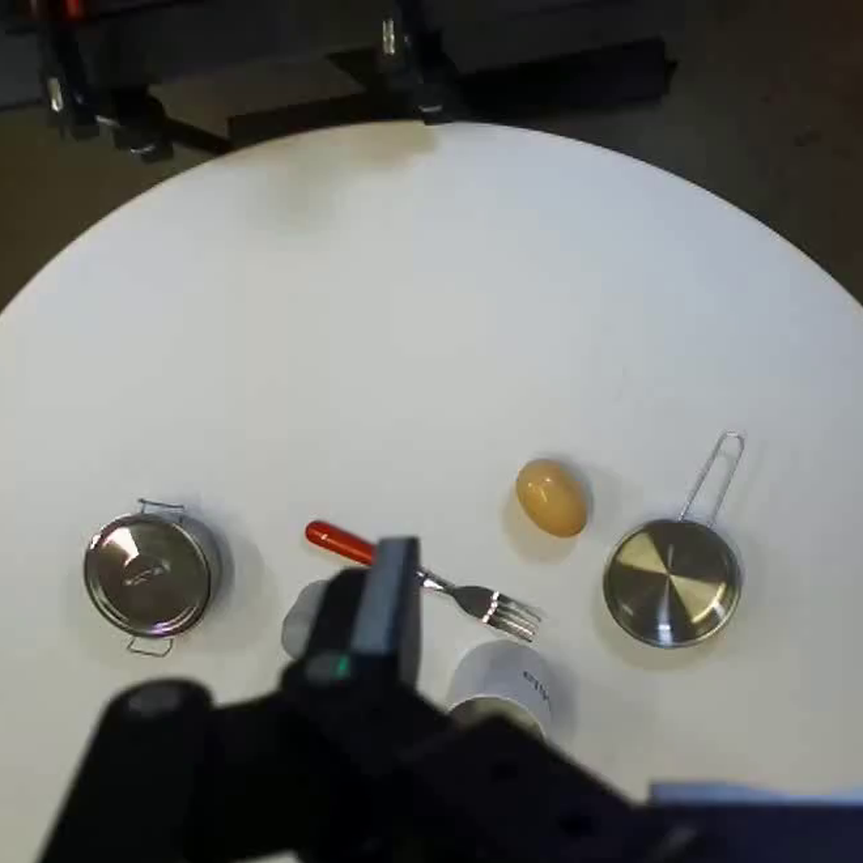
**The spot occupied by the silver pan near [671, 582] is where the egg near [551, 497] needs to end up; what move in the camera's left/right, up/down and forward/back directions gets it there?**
right: 89 millimetres / down: 62 millimetres / forward: 23 millimetres

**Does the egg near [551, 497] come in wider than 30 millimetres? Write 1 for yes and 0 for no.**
1

